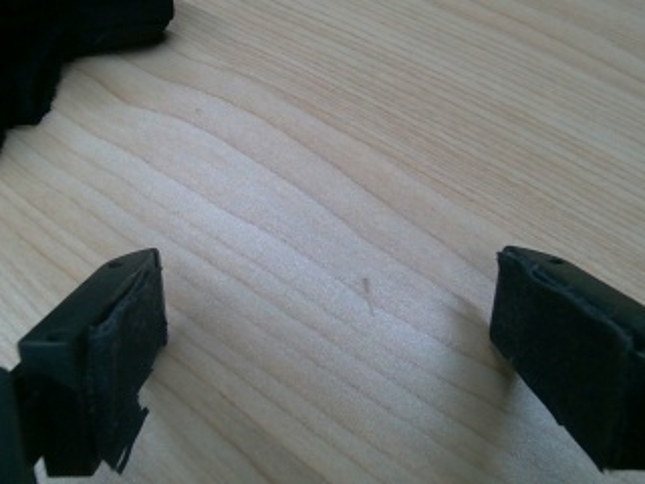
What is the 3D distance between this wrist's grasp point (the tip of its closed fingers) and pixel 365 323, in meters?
0.02

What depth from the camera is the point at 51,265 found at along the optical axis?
10.6 cm

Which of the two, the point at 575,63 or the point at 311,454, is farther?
the point at 575,63

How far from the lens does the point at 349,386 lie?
98mm

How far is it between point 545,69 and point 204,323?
0.461 feet

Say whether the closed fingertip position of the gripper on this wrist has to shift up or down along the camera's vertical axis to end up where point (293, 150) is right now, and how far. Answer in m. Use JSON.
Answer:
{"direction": "up", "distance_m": 0.034}

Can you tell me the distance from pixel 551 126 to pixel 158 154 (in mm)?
121

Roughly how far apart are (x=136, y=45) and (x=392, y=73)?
0.293ft

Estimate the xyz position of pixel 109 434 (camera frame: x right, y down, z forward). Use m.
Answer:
(-0.030, 0.027, 0.059)

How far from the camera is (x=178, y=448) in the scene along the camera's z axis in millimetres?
89

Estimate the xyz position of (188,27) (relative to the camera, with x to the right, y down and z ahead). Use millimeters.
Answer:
(-49, -78, 155)

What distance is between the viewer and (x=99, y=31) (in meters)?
0.14

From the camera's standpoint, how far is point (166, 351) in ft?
0.32

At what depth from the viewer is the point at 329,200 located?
12.2cm

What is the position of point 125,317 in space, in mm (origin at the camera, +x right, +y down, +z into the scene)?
(-30, 12, 65)

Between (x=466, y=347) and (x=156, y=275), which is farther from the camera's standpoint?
(x=466, y=347)

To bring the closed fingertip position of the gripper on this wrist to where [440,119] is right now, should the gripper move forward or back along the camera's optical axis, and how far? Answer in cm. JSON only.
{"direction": "forward", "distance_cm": 2.7}

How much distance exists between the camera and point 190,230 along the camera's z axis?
4.49 inches

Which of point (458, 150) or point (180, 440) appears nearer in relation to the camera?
point (180, 440)

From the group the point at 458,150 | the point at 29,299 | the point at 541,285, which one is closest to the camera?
the point at 541,285

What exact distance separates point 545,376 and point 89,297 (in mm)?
76

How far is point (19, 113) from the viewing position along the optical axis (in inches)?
4.89

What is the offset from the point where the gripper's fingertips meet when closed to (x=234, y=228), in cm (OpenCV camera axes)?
(-2.4, -1.0, 0.3)

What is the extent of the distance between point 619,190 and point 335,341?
95 mm

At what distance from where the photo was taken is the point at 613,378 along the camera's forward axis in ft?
0.21

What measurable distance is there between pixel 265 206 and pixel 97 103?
0.219 ft

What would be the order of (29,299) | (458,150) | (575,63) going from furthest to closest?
(575,63) → (458,150) → (29,299)
